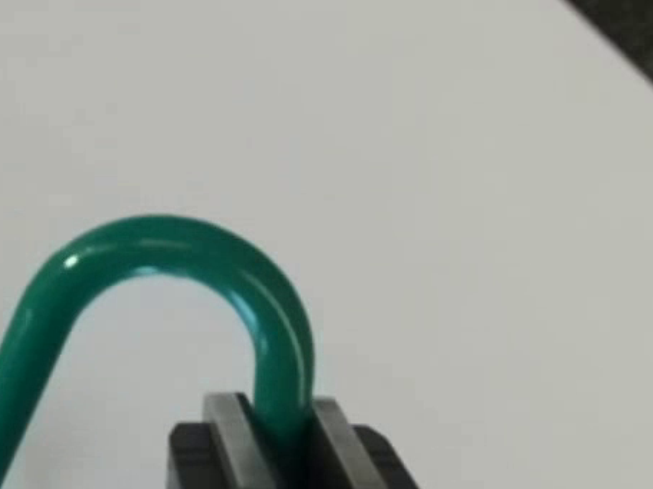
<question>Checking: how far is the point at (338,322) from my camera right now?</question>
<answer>0.318 m</answer>
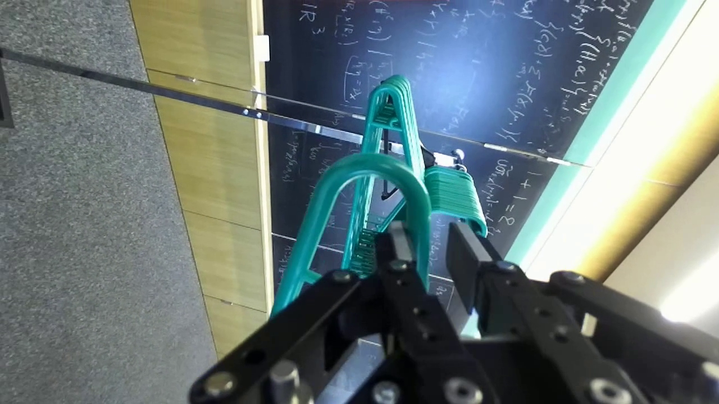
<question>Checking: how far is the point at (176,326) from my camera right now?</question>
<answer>4.030 m</answer>
